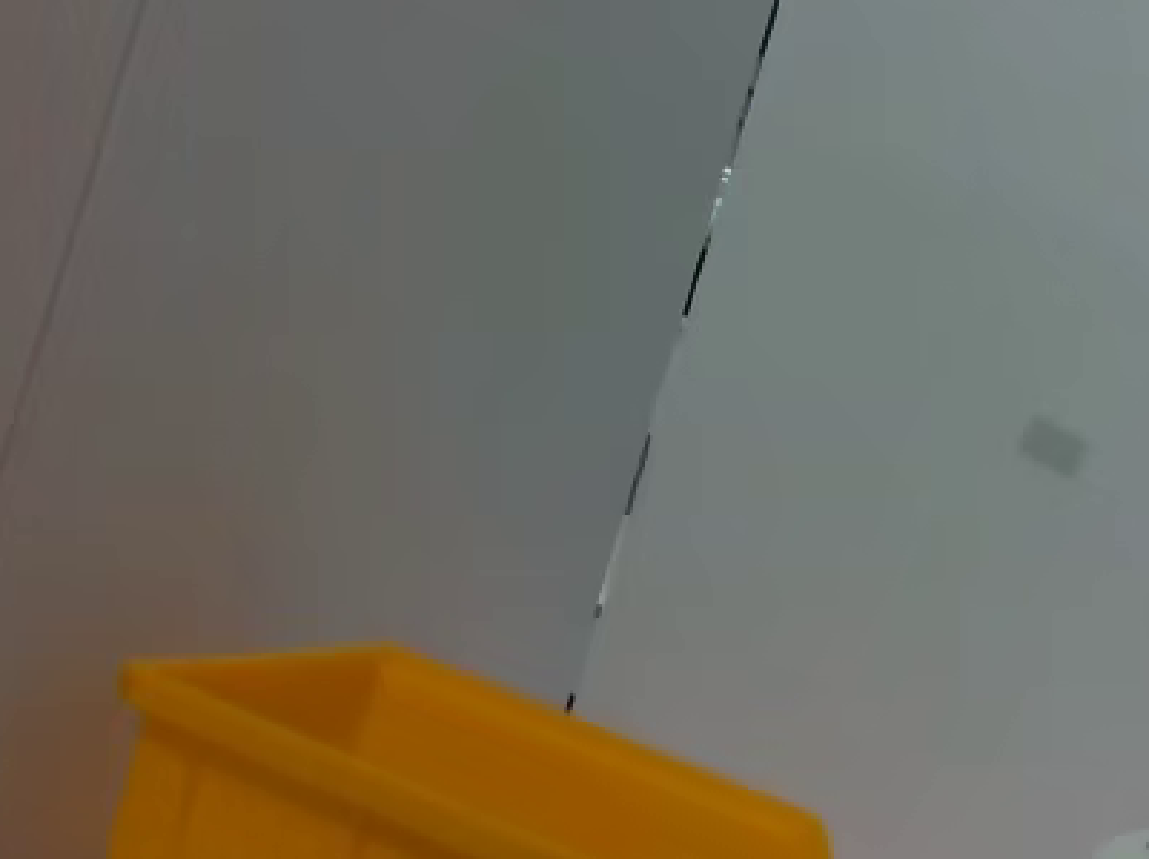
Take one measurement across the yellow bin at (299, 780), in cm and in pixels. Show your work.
True size: about 20.8 cm
Edge pixels: (121, 810), (795, 810)
Size in the image = 795 - 121 = 674 px
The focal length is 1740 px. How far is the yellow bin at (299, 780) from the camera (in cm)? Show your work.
Distance = focal length * true size / size in the image = 1740 * 20.8 / 674 = 53.7 cm
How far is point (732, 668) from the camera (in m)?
0.864
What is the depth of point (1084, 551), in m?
0.824
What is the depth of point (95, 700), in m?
0.582
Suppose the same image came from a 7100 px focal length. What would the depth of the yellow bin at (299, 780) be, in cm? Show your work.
Distance = focal length * true size / size in the image = 7100 * 20.8 / 674 = 219.1 cm
